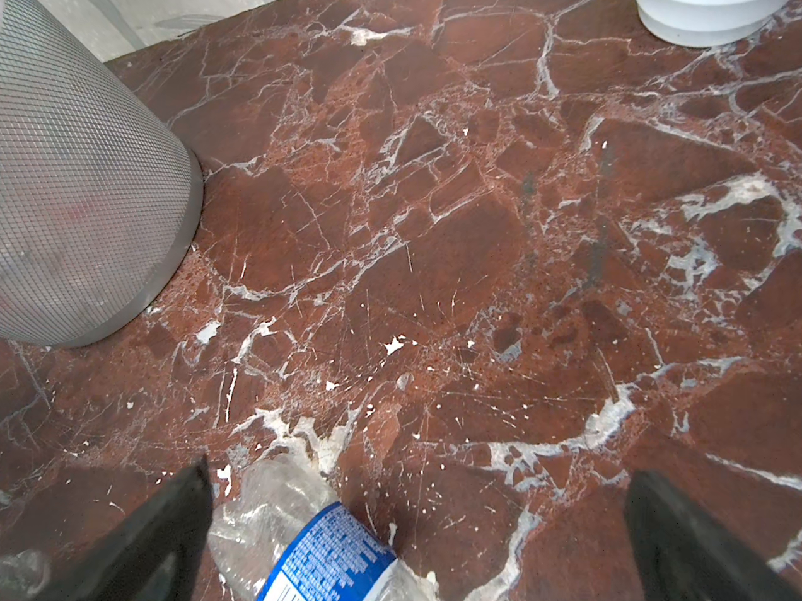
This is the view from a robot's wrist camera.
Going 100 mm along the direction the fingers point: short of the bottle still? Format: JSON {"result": false}
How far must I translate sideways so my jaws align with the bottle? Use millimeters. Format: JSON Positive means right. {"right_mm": -51}
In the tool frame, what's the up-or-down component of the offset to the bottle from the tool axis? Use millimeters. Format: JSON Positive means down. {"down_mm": 125}
